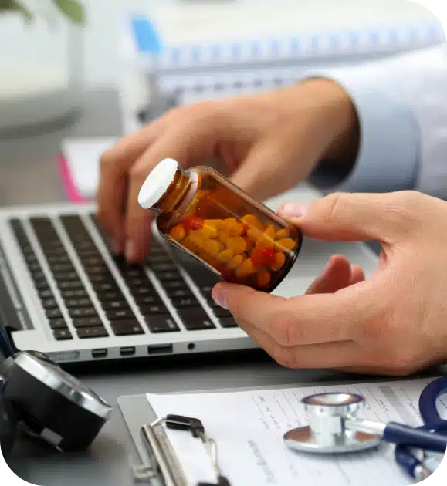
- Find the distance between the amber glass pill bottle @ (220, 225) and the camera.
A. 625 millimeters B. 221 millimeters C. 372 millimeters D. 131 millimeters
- A
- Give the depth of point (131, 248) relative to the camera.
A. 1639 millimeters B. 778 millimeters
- B
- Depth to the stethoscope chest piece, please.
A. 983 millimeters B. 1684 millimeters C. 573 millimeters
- C
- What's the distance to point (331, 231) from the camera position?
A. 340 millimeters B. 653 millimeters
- B
